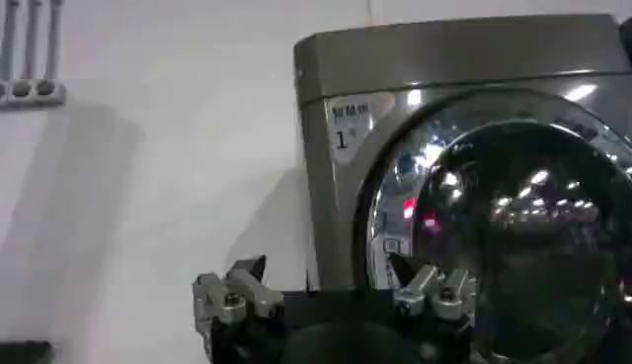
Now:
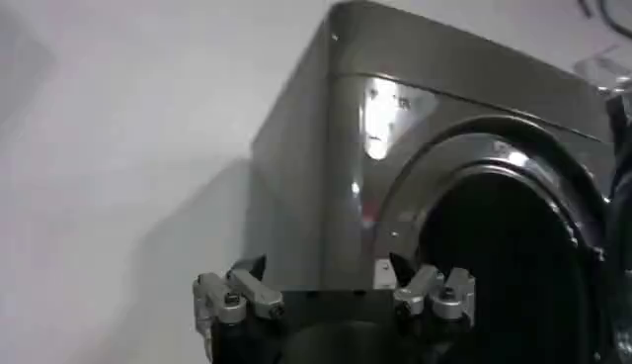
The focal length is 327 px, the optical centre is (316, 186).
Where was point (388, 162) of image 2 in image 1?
[358, 162]
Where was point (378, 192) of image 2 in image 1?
[352, 189]
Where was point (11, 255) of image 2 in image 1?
[144, 283]
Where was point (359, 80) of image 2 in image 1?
[322, 102]
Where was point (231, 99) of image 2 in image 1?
[271, 119]
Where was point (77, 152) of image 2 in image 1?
[167, 197]
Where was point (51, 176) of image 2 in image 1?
[154, 220]
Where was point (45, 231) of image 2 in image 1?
[160, 262]
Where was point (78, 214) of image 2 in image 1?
[178, 244]
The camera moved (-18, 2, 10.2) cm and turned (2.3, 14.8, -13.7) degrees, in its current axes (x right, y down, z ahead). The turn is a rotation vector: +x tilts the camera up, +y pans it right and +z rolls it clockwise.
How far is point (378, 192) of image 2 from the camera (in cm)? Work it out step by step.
Match in image 1: (352, 189)
Lens distortion: small
Corrected for the turn = (352, 189) rotated by (-2.3, -14.8, 13.7) degrees = (264, 200)
Disparity in x = 264 - 378 = -114 px
Pixels from centre = 264 - 316 = -52 px
Depth = (focal length * move right - pixels from centre * move ahead) / disparity = (327 * (-18) - (-52) * 10.2) / (-114) = (-5886 - (-530.4)) / (-114) = -5355.6 / (-114) = 47.0 cm
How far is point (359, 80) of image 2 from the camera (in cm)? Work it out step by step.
Match in image 1: (322, 102)
Lens distortion: small
Corrected for the turn = (322, 102) rotated by (-2.3, -14.8, 13.7) degrees = (256, 108)
Disparity in x = 256 - 359 = -103 px
Pixels from centre = 256 - 316 = -60 px
Depth = (focal length * move right - pixels from centre * move ahead) / disparity = (327 * (-18) - (-60) * 10.2) / (-103) = (-5886 - (-612)) / (-103) = -5274 / (-103) = 51.2 cm
